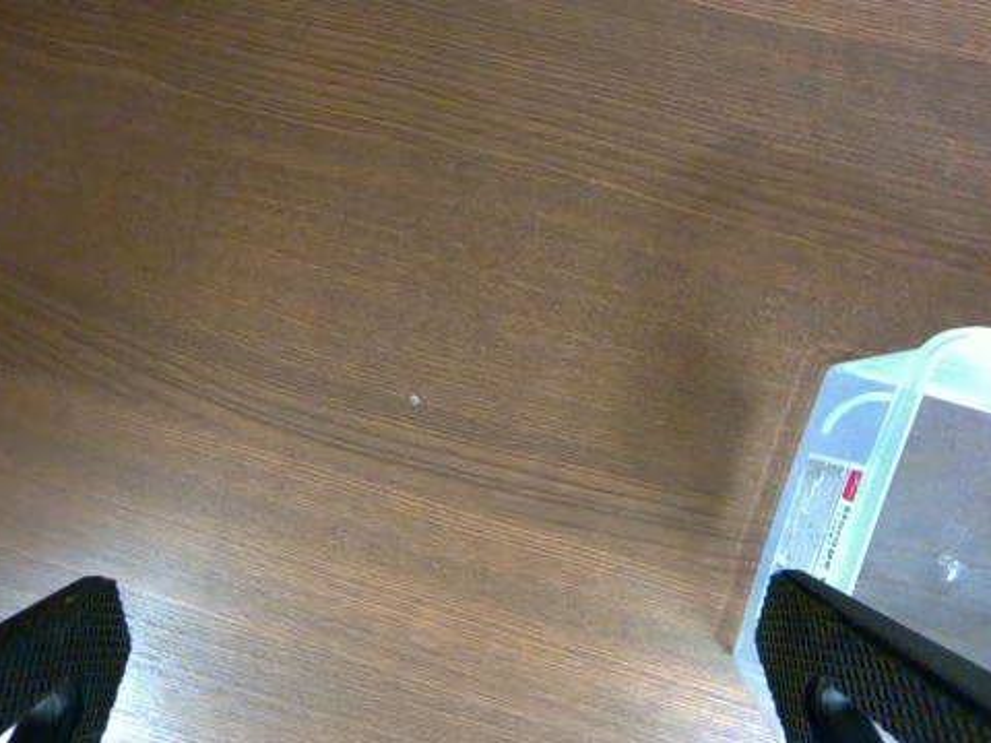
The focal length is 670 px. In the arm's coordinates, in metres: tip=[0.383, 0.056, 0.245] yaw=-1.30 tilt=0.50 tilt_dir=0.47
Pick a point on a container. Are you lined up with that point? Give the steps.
Container: at (944, 506)
Spot straight below the gripper: (499, 452)
Gap right in the image ~ 0.219 m
Gap up in the image ~ -0.023 m
Image right, in the arm's axes = (cos(yaw), sin(yaw)) = (cos(-1.30), sin(-1.30)) = (0.267, -0.964)
Image up, in the arm's axes = (-sin(yaw), cos(yaw)) = (0.964, 0.267)
Move = gap right * image right + gap up * image up = 0.219 * (0.267, -0.964) + (-0.023) * (0.964, 0.267) = (0.036, -0.217) m
New position = tip + move = (0.383, 0.056) + (0.036, -0.217) = (0.419, -0.161) m
Length of the move = sqrt(0.036**2 + (-0.217)**2) = 0.220 m
Lined up (within 0.02 m)? 0.220 >= 0.02, so no
